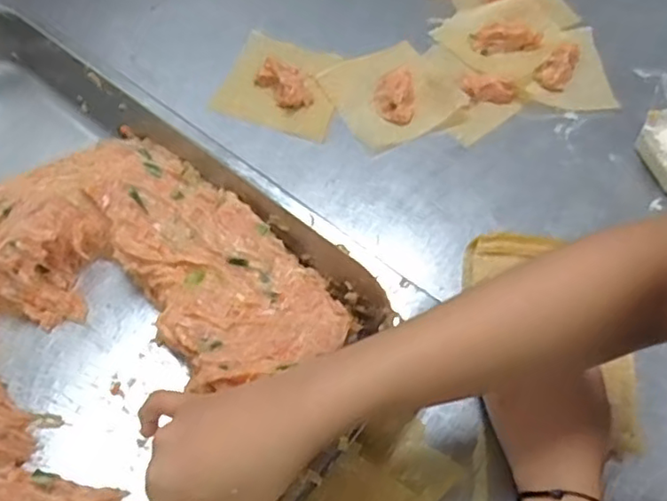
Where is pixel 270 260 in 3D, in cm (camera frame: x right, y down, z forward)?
(-4.7, 0.8, 45.5)

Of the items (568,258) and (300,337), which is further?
(300,337)

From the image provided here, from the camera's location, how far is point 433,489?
15.92 inches

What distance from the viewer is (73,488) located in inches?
15.21

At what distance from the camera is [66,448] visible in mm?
413

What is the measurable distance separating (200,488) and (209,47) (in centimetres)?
47.4

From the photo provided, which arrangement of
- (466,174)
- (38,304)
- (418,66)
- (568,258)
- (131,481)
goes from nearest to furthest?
(568,258) < (131,481) < (38,304) < (466,174) < (418,66)

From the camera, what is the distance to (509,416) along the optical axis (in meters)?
0.385

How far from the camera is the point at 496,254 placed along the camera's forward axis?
495 mm

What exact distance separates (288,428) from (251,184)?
218 mm

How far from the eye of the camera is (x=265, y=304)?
0.438 meters

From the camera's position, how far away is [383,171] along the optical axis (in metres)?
0.554

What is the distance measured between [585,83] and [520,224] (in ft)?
0.653

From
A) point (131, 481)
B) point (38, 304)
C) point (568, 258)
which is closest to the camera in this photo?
point (568, 258)

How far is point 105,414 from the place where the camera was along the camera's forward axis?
428 mm

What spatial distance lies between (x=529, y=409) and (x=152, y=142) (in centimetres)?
35.7

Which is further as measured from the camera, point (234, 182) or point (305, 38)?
point (305, 38)

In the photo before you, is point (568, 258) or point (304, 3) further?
point (304, 3)

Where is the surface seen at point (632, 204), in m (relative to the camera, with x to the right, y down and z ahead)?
(0.269, -0.041, 0.549)

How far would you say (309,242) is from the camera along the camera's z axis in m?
0.454

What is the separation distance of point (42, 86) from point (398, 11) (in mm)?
374

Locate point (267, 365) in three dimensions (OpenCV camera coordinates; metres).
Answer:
(-0.044, 0.077, 0.408)

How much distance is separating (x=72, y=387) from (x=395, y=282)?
0.788 ft
